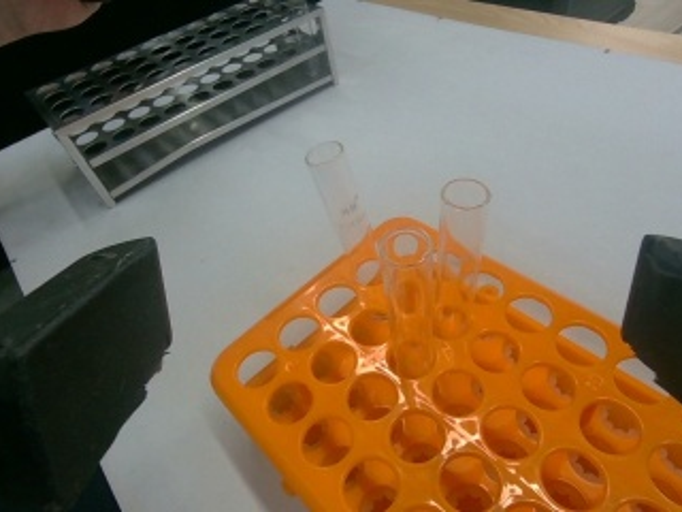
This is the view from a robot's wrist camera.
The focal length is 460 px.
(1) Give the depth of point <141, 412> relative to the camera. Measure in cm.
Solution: 24.6 centimeters
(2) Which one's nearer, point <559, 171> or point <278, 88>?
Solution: point <559, 171>
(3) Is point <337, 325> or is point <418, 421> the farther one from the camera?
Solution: point <337, 325>
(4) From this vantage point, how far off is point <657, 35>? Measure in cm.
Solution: 45.2 centimeters
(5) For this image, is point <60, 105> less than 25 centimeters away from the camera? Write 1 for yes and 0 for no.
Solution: 0
